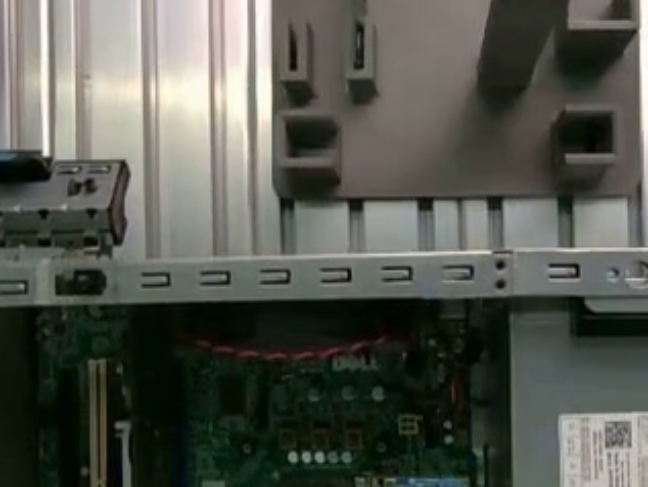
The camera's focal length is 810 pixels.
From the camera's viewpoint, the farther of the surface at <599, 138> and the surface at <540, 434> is the surface at <599, 138>.
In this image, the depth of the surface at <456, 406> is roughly 43.2cm.
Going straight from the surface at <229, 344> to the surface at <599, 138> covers 23.7cm.
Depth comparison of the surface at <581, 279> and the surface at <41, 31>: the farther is the surface at <41, 31>.
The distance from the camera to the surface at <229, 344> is 30.6cm.
